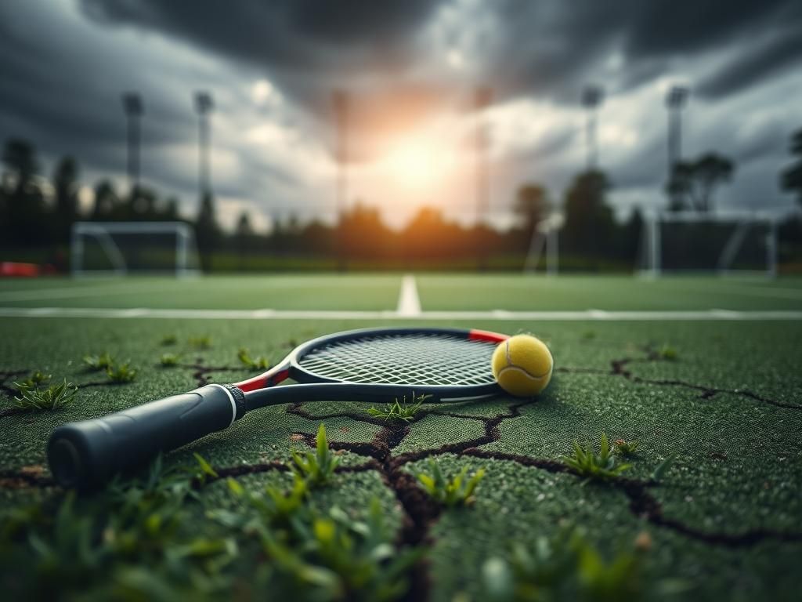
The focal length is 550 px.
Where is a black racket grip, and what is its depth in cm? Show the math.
Pixel: (139, 434)
Endpoints: (51, 466), (243, 396)
Span in the image = √((243 − 51)² + (466 − 396)²) = 204 px
Actual span ≈ 14.2 cm
Distance from the camera = focal length × actual span / span in the image = 550 × 14.2 / 204 = 38.3 cm
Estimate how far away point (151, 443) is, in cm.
38.9
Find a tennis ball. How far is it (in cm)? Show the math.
Pixel: (522, 365)
Endpoints: (511, 336), (534, 395)
Span in the image = √((534 − 511)² + (395 − 336)²) = 63 px
Actual span ≈ 6.4 cm
Distance from the camera = focal length × actual span / span in the image = 550 × 6.4 / 63 = 55.9 cm
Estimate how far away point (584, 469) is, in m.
0.39
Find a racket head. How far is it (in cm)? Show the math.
Pixel: (401, 360)
Endpoints: (287, 358), (489, 361)
Span in the image = √((489 − 287)² + (361 − 358)²) = 202 px
Actual span ≈ 23.2 cm
Distance from the camera = focal length × actual span / span in the image = 550 × 23.2 / 202 = 63.2 cm
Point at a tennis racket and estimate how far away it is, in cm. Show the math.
Pixel: (313, 376)
Endpoints: (47, 457), (506, 338)
Span in the image = √((506 − 47)² + (457 − 338)²) = 474 px
Actual span ≈ 44.2 cm
Distance from the camera = focal length × actual span / span in the image = 550 × 44.2 / 474 = 51.3 cm
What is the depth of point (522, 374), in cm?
55.5
